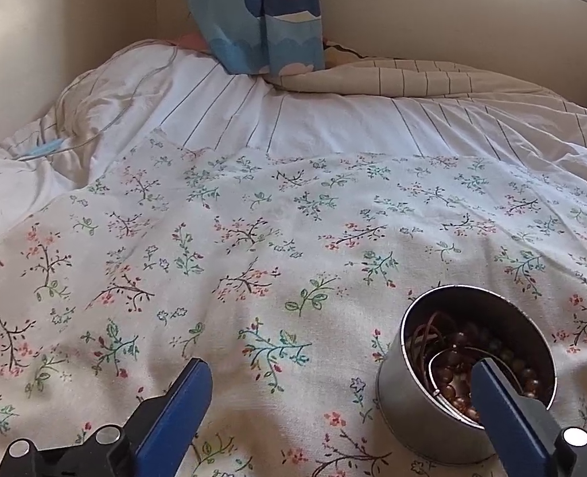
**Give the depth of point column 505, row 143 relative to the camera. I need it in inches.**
I'd say 21.6 in.

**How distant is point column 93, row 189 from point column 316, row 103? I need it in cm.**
That's roughly 49.8 cm.

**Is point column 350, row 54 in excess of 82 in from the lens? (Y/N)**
N

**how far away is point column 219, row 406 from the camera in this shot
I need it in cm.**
About 18.4 cm from the camera.

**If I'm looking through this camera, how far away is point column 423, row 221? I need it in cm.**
Its depth is about 33.1 cm.

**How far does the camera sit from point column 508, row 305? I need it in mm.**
The depth is 189 mm.

